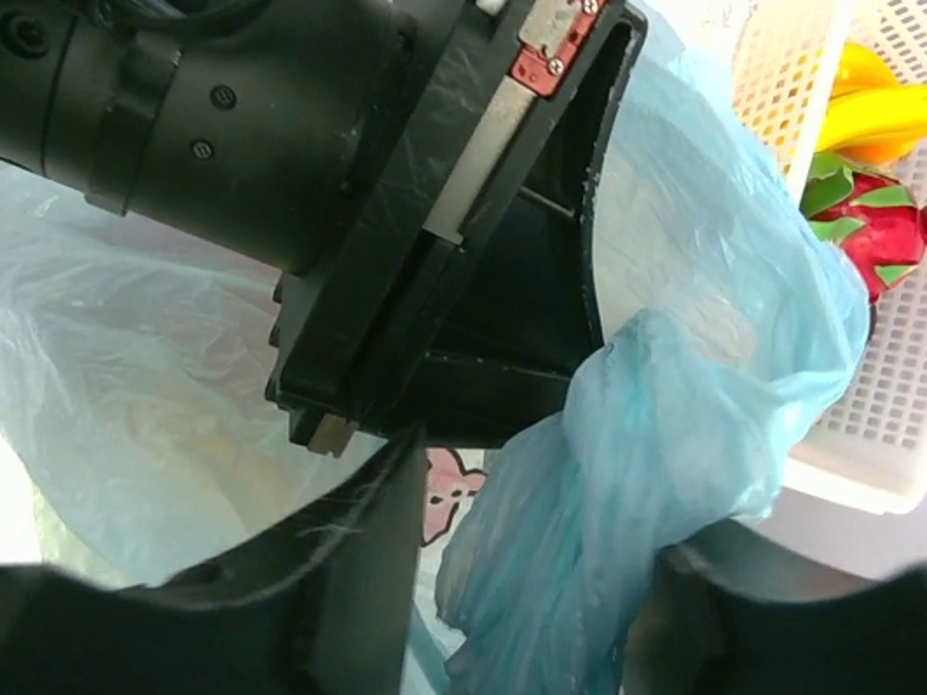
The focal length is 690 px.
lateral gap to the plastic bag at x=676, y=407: 29 mm to the right.
